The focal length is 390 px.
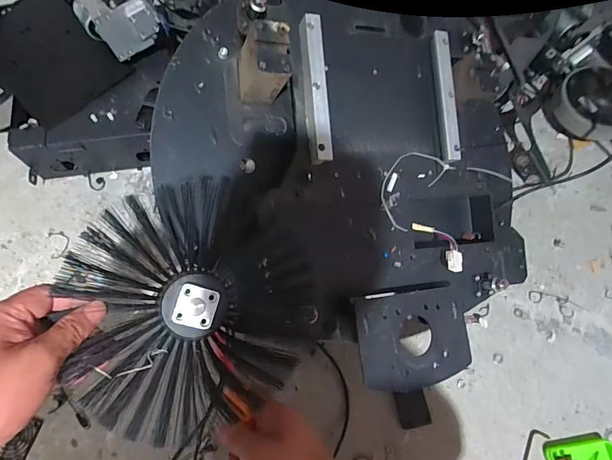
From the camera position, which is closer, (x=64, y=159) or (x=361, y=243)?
(x=361, y=243)

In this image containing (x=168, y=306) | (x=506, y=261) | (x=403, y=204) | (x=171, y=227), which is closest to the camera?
(x=168, y=306)

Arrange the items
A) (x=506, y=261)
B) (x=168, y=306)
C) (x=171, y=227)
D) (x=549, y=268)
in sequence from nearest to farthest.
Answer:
(x=168, y=306)
(x=171, y=227)
(x=506, y=261)
(x=549, y=268)

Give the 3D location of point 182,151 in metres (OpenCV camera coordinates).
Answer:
(-0.150, -0.095, 0.474)

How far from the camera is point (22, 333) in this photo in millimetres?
274

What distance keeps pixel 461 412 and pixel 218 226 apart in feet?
1.49

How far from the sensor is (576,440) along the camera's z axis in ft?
1.93

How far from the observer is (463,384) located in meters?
0.61

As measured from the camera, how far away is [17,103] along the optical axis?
0.63 metres

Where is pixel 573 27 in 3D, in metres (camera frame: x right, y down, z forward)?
(0.500, -0.377, 0.731)

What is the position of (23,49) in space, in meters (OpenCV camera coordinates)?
(-0.477, -0.304, 0.661)

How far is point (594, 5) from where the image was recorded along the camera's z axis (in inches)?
28.04

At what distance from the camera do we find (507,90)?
703mm

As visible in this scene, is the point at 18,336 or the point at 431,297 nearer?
the point at 18,336

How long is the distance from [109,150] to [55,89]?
0.437ft

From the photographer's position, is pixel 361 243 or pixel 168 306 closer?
pixel 168 306

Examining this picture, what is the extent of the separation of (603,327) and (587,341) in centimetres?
3.9

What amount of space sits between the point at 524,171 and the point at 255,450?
0.66 m

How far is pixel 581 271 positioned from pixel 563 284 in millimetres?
46

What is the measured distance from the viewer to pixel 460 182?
0.55m

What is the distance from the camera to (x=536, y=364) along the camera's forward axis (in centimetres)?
62.0

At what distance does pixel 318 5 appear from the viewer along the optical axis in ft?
1.65

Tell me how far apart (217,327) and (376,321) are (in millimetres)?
194
